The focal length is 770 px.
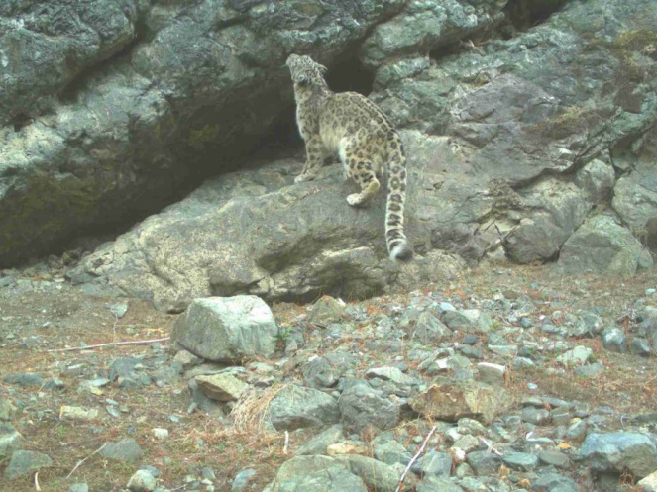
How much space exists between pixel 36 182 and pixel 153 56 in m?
1.99

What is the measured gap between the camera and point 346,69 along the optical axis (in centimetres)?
1094

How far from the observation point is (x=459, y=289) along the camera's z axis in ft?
26.9

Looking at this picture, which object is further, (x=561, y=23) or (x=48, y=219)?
(x=561, y=23)

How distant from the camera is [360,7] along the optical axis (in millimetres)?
9809

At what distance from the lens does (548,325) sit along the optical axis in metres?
7.02

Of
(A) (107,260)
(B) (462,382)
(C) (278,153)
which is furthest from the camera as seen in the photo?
(C) (278,153)

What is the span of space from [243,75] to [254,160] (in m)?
1.65

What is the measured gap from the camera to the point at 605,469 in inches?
175

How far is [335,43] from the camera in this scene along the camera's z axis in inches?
388

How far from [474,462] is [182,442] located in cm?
195

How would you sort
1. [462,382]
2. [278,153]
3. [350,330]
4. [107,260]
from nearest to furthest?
[462,382]
[350,330]
[107,260]
[278,153]

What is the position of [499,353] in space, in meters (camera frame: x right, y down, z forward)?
(1.41, 0.89, 6.32)

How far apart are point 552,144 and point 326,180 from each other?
305 centimetres

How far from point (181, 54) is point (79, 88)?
124cm

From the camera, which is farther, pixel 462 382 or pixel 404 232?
pixel 404 232

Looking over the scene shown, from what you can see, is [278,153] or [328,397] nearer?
[328,397]

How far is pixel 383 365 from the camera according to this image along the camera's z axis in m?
6.15

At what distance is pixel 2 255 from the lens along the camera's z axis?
29.7 ft

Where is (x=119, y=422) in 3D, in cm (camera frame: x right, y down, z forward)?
(-150, 126, 551)

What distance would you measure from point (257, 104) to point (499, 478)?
22.4 feet

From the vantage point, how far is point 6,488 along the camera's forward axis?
457cm

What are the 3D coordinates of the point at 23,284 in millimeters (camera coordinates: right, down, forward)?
(-3431, 434, 8661)
